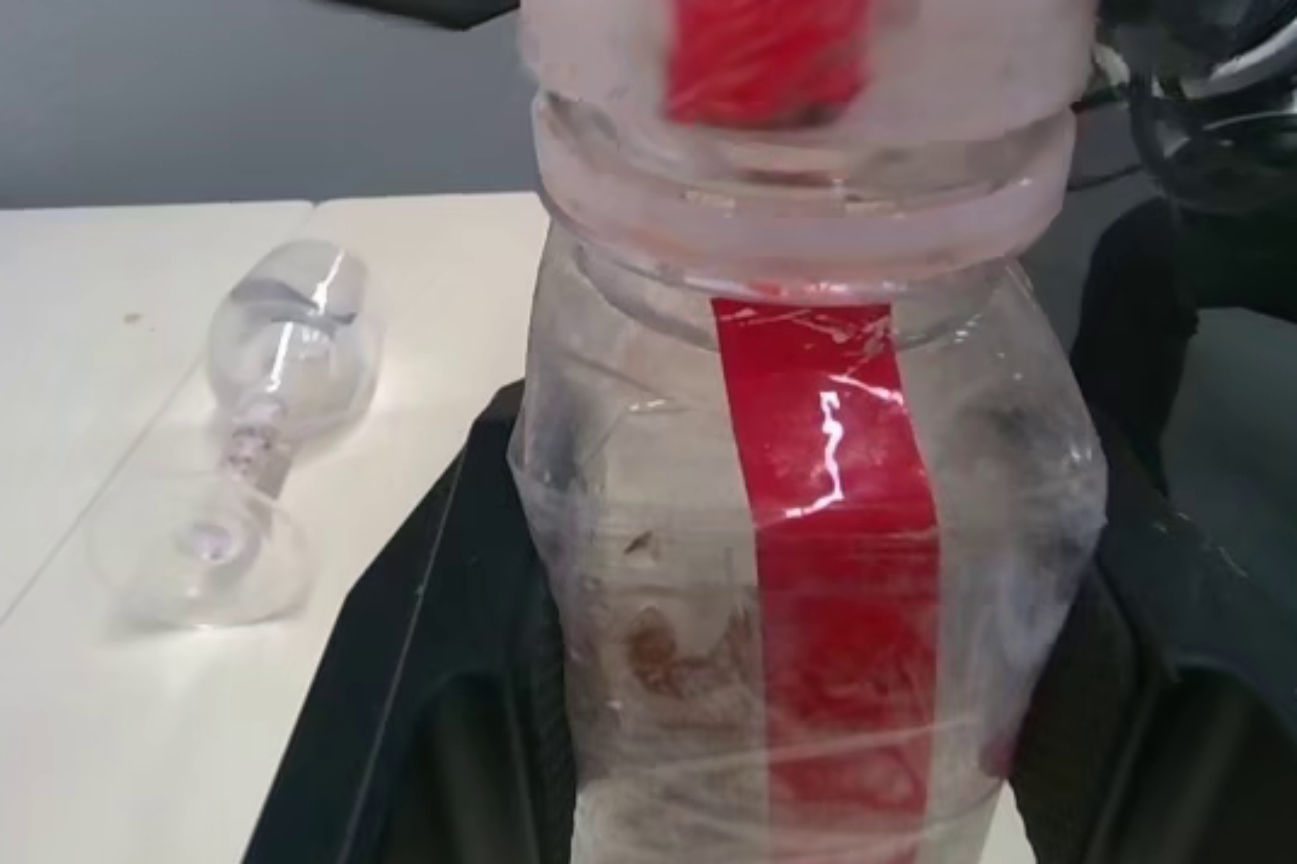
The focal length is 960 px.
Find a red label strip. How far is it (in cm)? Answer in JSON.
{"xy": [836, 477], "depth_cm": 5.9}
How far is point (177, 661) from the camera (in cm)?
30.1
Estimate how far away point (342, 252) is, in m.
0.41
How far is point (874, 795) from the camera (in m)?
0.07
